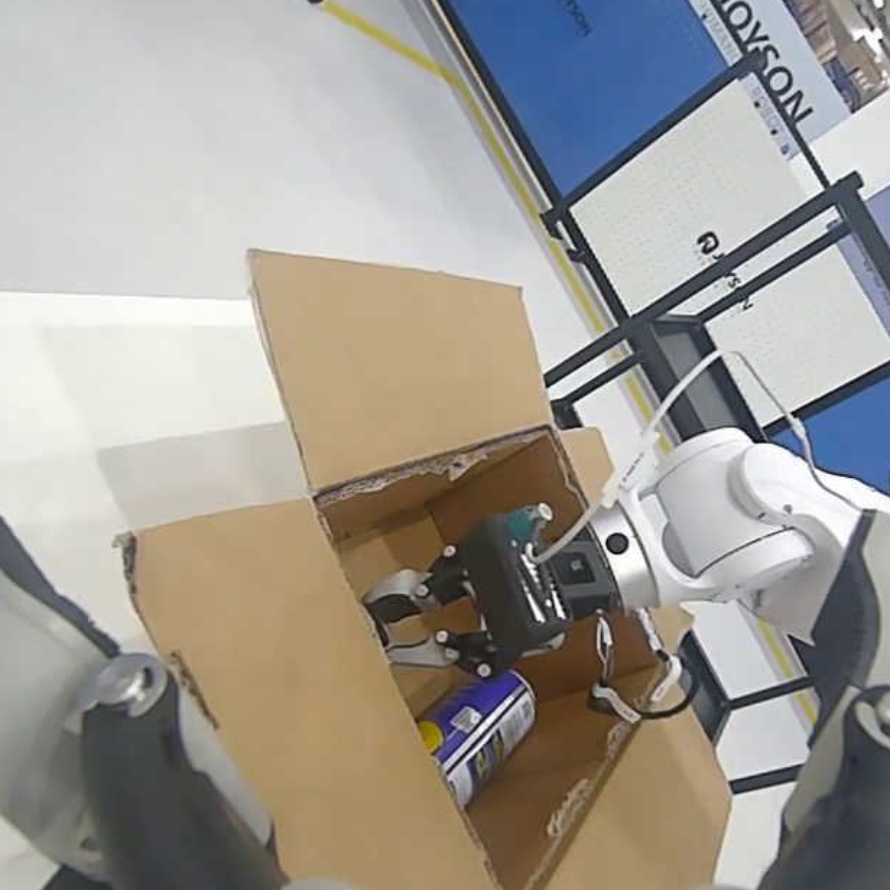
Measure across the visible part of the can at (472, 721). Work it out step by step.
Real size ≈ 6.1 cm
Endpoints: (448, 698), (507, 756)
Size in the image = sqrt((507 - 448)^2 + (756 - 698)^2) = 83 px
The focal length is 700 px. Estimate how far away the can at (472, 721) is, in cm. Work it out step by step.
Distance = focal length * real size / size in the image = 700 * 6.1 / 83 = 51.4 cm
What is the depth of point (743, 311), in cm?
307.6
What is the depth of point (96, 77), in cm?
146.1
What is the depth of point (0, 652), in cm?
8.3
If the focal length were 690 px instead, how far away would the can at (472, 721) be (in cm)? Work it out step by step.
Distance = focal length * real size / size in the image = 690 * 6.1 / 83 = 50.7 cm
